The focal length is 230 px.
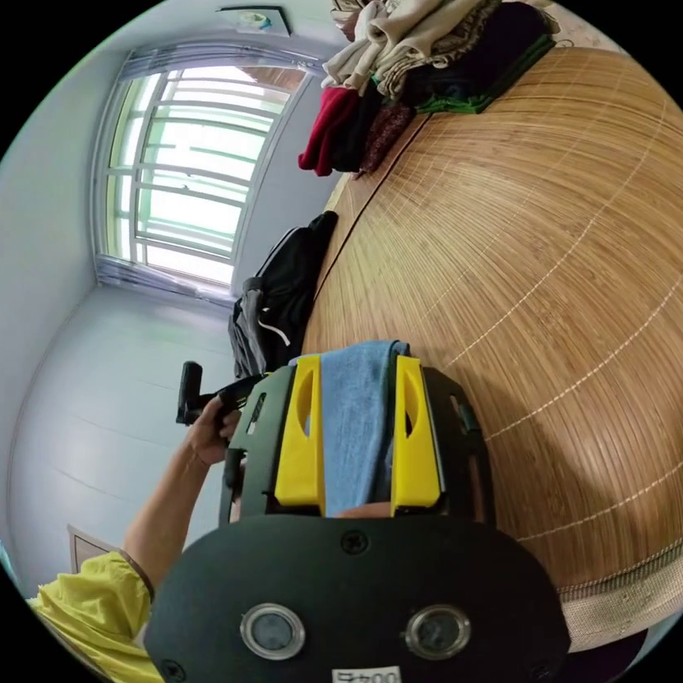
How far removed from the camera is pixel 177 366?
179.8 centimetres

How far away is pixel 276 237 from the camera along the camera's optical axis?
1884 mm

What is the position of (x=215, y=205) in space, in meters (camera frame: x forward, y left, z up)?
(1.750, 1.152, 1.258)

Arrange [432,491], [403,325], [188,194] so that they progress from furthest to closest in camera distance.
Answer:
[188,194] → [403,325] → [432,491]

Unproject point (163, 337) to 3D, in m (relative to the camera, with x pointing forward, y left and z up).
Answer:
(1.904, 1.752, 0.088)

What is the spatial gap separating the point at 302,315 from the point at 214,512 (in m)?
1.578

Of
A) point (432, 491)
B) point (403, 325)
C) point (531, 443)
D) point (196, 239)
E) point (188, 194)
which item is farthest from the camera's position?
point (196, 239)

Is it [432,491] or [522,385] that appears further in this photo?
[522,385]

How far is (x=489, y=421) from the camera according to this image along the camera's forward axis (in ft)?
0.369

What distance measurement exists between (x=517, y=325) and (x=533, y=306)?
1.5 cm

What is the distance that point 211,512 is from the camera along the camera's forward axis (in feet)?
3.927

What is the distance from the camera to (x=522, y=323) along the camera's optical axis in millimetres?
112

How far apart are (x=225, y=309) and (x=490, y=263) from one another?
8.728ft

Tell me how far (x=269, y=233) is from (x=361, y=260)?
5.810 ft

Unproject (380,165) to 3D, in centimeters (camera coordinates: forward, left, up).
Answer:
(51.3, -9.1, 47.1)

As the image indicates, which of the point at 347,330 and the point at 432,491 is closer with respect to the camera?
the point at 432,491

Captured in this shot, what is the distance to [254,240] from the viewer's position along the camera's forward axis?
1.899m

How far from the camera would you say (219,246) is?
6.772 feet

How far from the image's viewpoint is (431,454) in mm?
65

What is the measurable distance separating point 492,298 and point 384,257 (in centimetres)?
21.9

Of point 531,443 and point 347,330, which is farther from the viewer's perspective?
point 347,330

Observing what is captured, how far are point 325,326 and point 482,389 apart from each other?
0.427 metres

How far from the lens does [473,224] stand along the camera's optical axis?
174 mm
